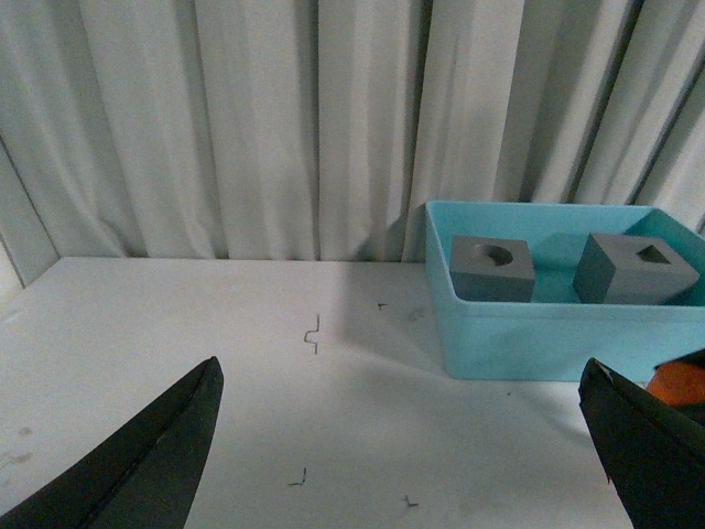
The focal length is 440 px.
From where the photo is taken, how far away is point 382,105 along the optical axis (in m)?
0.522

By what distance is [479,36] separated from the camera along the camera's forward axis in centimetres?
47.3

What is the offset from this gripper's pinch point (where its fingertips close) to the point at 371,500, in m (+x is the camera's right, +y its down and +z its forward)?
(0.007, 0.161, 0.246)

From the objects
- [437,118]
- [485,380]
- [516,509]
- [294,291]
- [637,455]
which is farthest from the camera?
[294,291]

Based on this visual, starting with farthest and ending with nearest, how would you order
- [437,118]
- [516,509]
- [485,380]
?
[437,118] → [485,380] → [516,509]

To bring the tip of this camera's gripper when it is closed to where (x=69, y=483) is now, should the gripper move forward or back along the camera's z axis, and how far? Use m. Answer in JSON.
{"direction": "back", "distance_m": 0.037}

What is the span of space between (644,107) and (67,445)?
27.91 inches

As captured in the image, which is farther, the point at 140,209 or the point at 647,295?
the point at 140,209

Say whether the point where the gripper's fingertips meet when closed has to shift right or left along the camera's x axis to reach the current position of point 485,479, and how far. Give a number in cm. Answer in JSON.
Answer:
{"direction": "right", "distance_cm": 10.2}

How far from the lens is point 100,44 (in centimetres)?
47.4

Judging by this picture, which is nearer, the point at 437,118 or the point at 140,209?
the point at 437,118

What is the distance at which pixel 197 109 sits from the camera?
52.9cm

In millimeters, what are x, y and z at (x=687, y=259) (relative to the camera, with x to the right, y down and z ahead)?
(403, -14, 523)

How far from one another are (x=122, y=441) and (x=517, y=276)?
0.443 m

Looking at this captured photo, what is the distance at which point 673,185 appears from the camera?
0.580m

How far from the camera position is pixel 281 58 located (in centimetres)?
49.5

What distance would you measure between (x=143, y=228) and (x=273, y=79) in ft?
0.901

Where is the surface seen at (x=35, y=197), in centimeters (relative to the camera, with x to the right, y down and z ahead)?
(-42.2, -9.8, 58.0)

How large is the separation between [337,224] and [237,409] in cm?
29.0

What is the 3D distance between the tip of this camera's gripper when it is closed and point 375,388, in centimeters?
36.0

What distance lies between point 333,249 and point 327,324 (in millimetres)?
145

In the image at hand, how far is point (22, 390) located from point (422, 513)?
403 millimetres

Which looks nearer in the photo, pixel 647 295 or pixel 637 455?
pixel 637 455

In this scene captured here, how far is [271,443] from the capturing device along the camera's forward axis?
391 millimetres

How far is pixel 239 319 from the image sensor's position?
538 mm

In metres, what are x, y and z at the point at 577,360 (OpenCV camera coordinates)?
(0.225, 0.089, 0.435)

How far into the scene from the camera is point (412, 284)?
60.3cm
